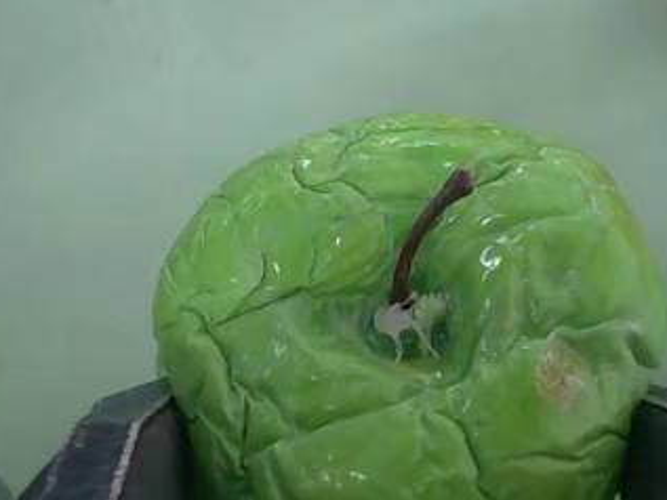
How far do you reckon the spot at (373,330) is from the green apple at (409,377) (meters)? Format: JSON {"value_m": 0.007}
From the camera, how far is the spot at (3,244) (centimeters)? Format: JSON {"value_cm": 17.3}
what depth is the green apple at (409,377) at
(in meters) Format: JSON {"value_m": 0.083}
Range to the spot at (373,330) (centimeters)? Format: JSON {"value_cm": 8.7}
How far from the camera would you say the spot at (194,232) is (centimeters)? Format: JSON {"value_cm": 9.7}
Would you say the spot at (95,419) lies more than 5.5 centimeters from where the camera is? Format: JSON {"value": true}
